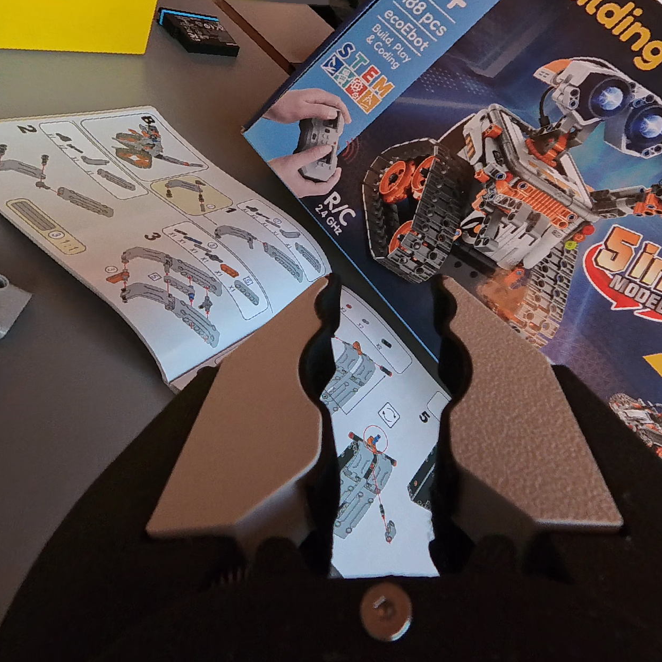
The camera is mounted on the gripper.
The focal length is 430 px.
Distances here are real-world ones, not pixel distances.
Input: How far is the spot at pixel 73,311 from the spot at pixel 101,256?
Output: 0.028 m
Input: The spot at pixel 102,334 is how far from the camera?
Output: 0.212 m
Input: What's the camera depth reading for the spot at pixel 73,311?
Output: 0.214 m
